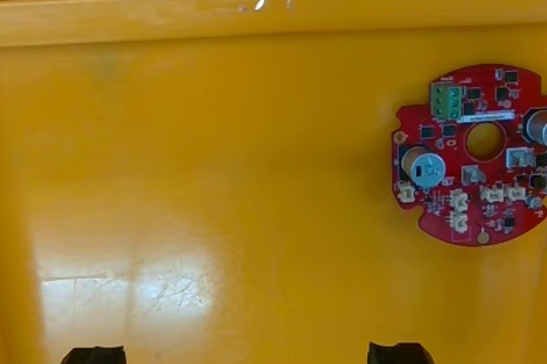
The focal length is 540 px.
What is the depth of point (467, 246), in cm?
26.4
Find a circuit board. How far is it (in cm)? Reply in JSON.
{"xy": [483, 154], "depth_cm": 26.0}
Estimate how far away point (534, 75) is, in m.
0.252
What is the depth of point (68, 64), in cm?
24.1
